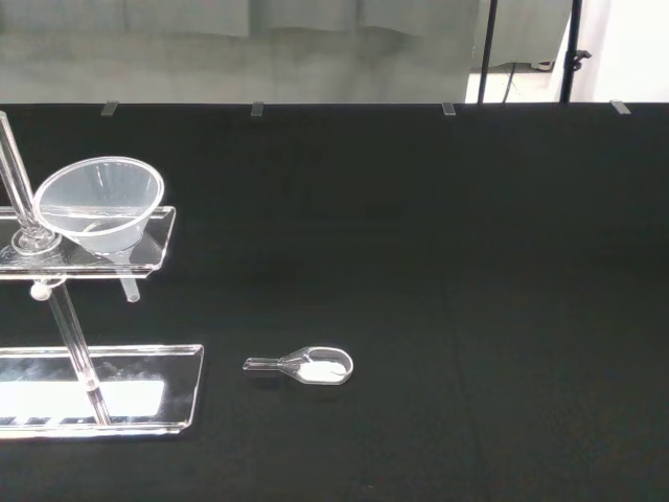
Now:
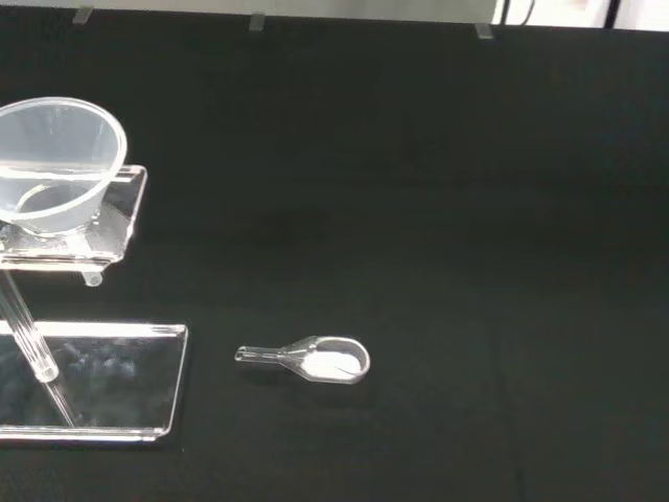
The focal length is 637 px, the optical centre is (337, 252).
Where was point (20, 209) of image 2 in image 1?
[83, 238]
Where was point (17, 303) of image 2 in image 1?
[71, 320]
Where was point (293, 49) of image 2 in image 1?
[287, 129]
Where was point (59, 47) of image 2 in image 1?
[91, 134]
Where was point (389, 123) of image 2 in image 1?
[368, 184]
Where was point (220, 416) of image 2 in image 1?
[231, 413]
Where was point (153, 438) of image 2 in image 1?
[177, 431]
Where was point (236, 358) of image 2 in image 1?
[244, 367]
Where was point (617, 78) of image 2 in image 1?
[561, 143]
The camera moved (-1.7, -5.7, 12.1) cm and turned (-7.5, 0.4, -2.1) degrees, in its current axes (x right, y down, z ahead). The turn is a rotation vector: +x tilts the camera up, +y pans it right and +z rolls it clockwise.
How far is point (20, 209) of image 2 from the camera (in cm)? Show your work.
Match in image 1: (83, 238)
Lens distortion: small
With the camera's turn undone = (83, 238) rotated by (7.5, -0.4, 2.1) degrees = (77, 144)
Disparity in y = 144 - 209 = -65 px
Pixels from centre = 144 - 252 = -108 px
Depth = (focal length * move down - pixels from centre * move ahead) / disparity = (637 * (-5.7) - (-108) * 12.1) / (-65) = (-3630.9 - (-1306.8)) / (-65) = -2324.1 / (-65) = 35.8 cm
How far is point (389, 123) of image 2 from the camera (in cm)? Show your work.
Match in image 1: (368, 184)
Lens distortion: small
With the camera's turn undone = (368, 184) rotated by (7.5, -0.4, 2.1) degrees = (368, 99)
Disparity in y = 99 - 123 = -24 px
Pixels from centre = 99 - 252 = -153 px
Depth = (focal length * move down - pixels from centre * move ahead) / disparity = (637 * (-5.7) - (-153) * 12.1) / (-24) = (-3630.9 - (-1851.3)) / (-24) = -1779.6 / (-24) = 74.1 cm
